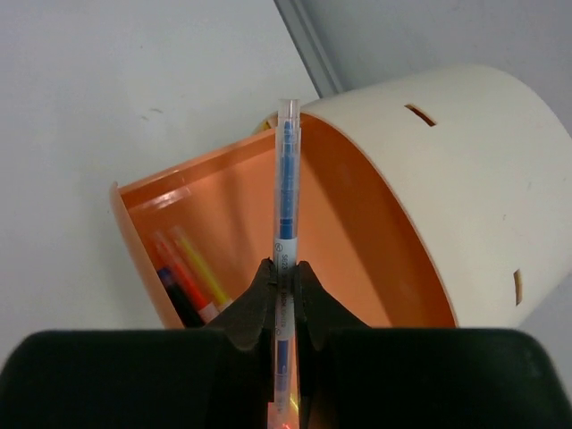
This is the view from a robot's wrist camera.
Could you estimate how far the spot at pixel x=250, y=222 is from the camera? Report lengths in cm. Just the number.
22.3

Measure how far the spot at pixel x=55, y=129 and the spot at pixel x=140, y=55 are from each other. Report lengths in cm. Just the number.
13.2

Between the spot at pixel x=55, y=129 and the spot at pixel x=373, y=32, which is nearer the lens?
spot at pixel x=55, y=129

